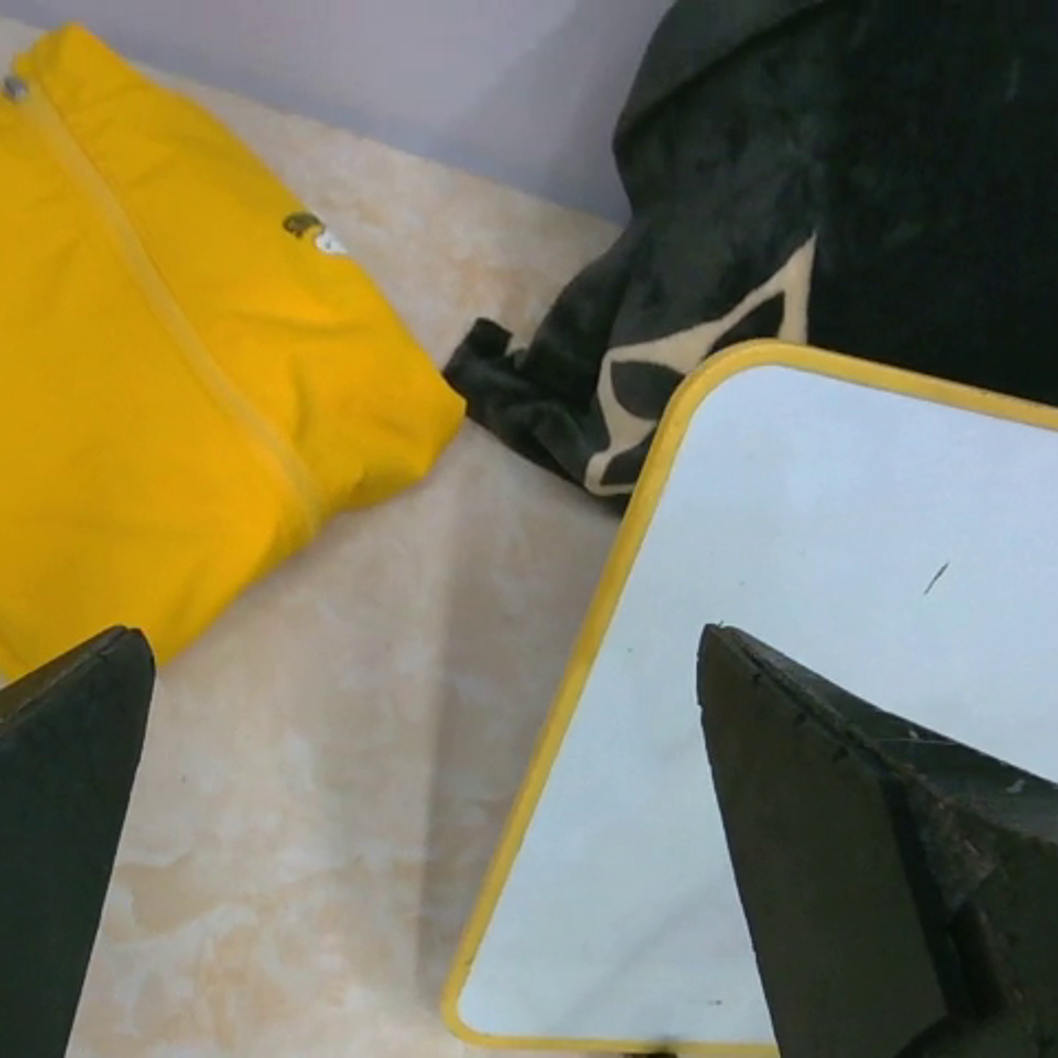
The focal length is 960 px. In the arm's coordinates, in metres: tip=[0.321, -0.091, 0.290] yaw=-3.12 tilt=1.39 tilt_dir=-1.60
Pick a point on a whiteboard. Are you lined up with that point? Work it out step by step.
Whiteboard: pixel (1050, 574)
Going straight down, the gripper lands at: (224, 905)
Gap right in the picture ≈ 0.197 m
Gap up in the picture ≈ 0.064 m
Picture right, in the arm's axes = (cos(yaw), sin(yaw)) = (cos(-3.12), sin(-3.12)) = (-1.000, -0.022)
Picture up, in the arm's axes = (-sin(yaw), cos(yaw)) = (0.022, -1.000)
Move = gap right * picture right + gap up * picture up = 0.197 * (-1.000, -0.022) + 0.064 * (0.022, -1.000) = (-0.196, -0.068) m
Goal = tip + move = (0.321, -0.091) + (-0.196, -0.068) = (0.125, -0.159) m
Length of the move = sqrt((-0.196)^2 + (-0.068)^2) = 0.207 m
Lined up (within 0.02 m)? 0.207 >= 0.02, so no
